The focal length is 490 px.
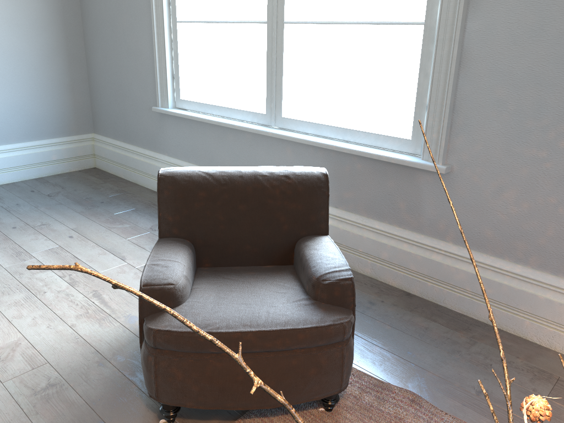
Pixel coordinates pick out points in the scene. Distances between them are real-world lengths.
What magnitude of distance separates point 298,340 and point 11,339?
1495 mm

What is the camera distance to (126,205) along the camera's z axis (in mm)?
4110

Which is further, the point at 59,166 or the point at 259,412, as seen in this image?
the point at 59,166

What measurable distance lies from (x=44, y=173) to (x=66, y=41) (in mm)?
1298

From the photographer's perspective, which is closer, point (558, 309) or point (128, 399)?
point (128, 399)

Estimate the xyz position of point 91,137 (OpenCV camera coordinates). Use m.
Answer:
(-1.99, -0.74, 5.10)

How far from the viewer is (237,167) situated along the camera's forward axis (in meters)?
2.31

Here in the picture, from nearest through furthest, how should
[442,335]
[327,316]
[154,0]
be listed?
[327,316] < [442,335] < [154,0]

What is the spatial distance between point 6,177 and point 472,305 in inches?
165

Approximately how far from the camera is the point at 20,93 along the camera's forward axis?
178 inches

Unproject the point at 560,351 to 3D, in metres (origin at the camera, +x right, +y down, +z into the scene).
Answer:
(1.32, 0.68, 2.31)

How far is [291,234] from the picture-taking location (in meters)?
2.28

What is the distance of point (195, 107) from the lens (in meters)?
3.92

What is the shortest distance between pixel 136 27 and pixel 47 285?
2.39 meters

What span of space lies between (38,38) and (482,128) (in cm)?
405

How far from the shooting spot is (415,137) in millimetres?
2657

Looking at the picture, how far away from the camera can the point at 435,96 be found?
2470 mm

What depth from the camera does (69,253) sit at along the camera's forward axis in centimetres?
321

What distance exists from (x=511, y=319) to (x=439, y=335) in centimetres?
38

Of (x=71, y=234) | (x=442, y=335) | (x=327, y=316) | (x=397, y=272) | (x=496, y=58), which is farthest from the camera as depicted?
(x=71, y=234)

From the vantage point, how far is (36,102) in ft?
15.2

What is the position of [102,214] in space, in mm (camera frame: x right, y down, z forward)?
(-1428, 49, 3891)

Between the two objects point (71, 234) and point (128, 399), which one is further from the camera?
point (71, 234)
